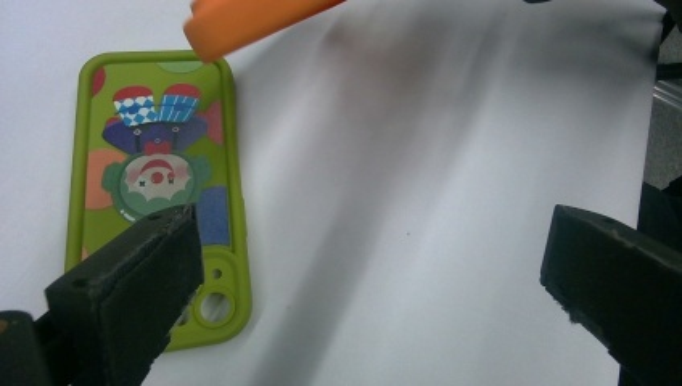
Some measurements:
How far is the green phone case @ x=153, y=176 from where the picture was taken?
Answer:
16.8 cm
Which one is closer up, the surface at x=277, y=145 or the surface at x=314, y=322?
Answer:
The surface at x=314, y=322
I want to know how far the surface at x=626, y=335 is from the camera.
Answer:
6.7 cm
Give me the difference in range between the surface at x=308, y=32 and the surface at x=343, y=288, the first being farther.
Answer:
4.8 cm
